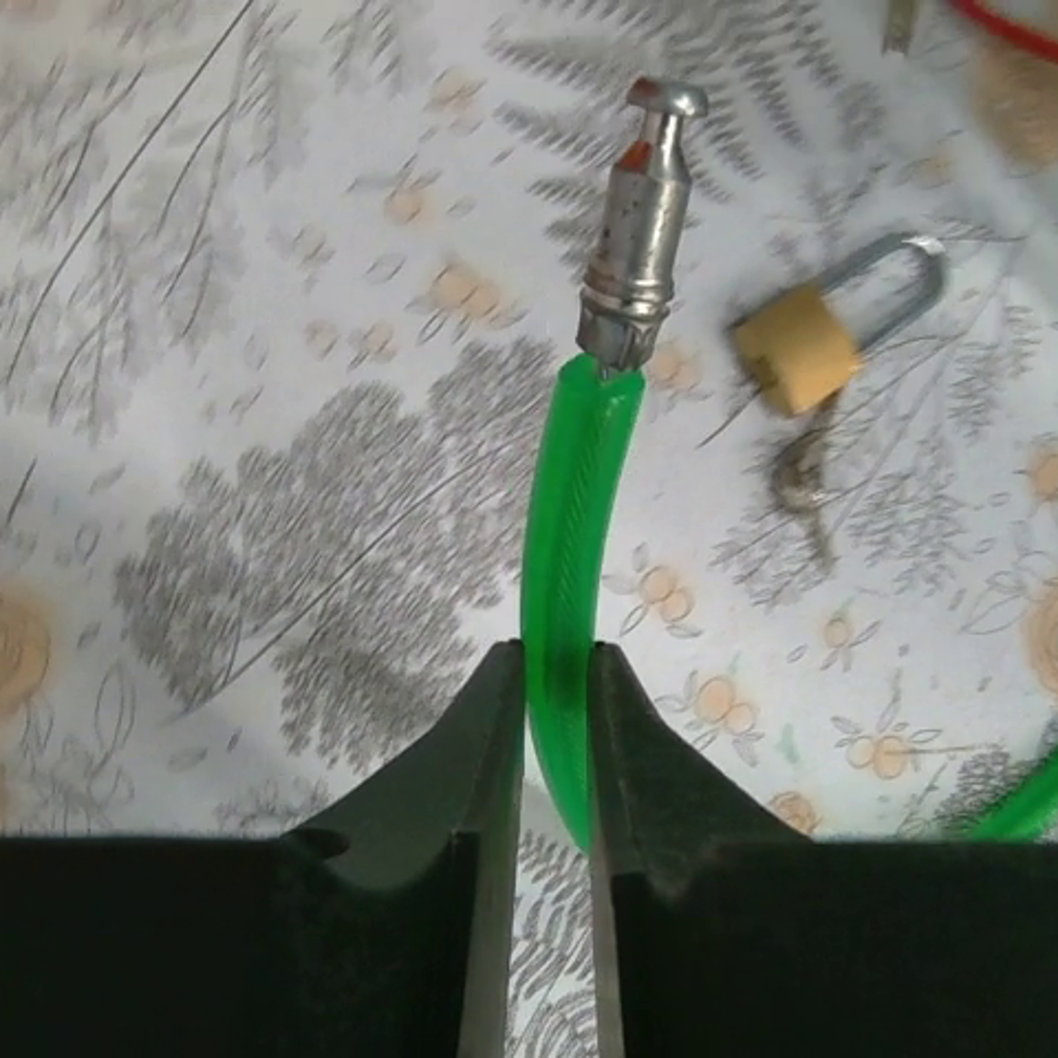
- estimated depth of the brass padlock near [796, 347]: 0.257 metres
- the brass padlock near [796, 347] est. width: 0.027 metres
